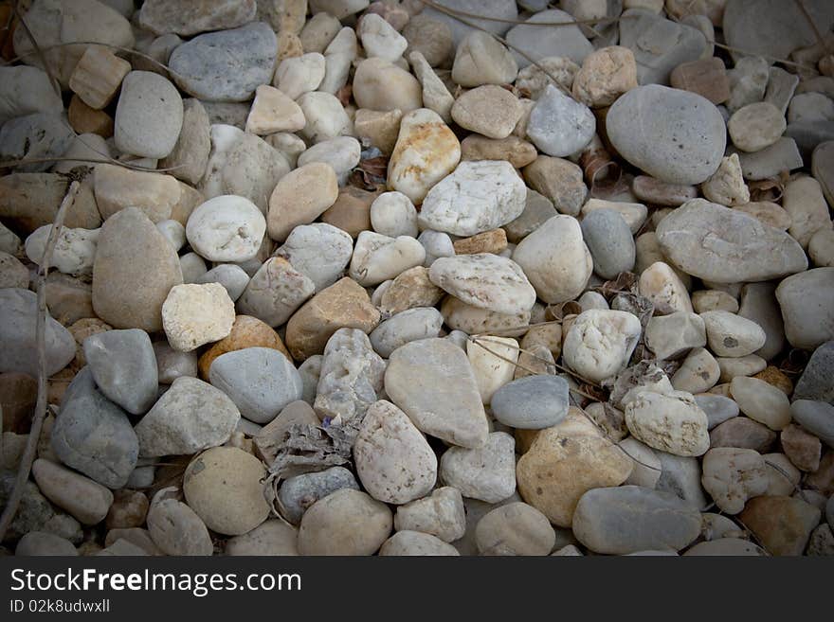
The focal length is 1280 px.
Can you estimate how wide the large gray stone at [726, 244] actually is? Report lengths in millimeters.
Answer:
Just about 38 millimeters.
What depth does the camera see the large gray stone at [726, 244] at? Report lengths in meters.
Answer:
That's 0.655 meters.
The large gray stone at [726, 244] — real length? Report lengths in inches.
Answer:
I'd say 3.1 inches.
